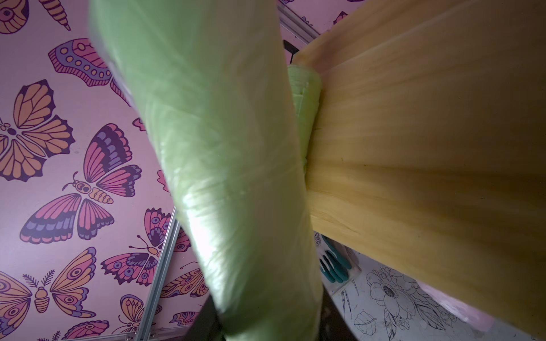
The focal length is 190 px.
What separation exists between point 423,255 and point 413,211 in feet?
0.07

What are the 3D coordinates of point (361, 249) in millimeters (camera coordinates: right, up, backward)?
(61, -50, -126)

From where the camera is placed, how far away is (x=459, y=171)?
9.4cm

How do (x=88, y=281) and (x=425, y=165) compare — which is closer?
(x=425, y=165)

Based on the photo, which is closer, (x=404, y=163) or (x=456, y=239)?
(x=456, y=239)

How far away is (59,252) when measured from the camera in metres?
0.48

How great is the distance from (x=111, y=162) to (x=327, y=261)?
0.60 metres

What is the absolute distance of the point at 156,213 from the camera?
550 mm

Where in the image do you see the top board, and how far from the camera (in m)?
[428, 141], 0.108 m

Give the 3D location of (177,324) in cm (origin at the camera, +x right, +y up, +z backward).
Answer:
(-31.3, -50.7, -66.2)

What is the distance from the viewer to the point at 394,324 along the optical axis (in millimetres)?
382

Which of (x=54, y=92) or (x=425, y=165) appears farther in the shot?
(x=54, y=92)

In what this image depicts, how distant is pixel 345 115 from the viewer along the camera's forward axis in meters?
0.16

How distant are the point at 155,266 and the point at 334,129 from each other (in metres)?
0.66

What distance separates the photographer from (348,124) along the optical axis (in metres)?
0.16

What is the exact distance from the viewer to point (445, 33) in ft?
0.37

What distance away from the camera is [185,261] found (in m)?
0.62

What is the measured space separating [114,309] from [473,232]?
81.0cm
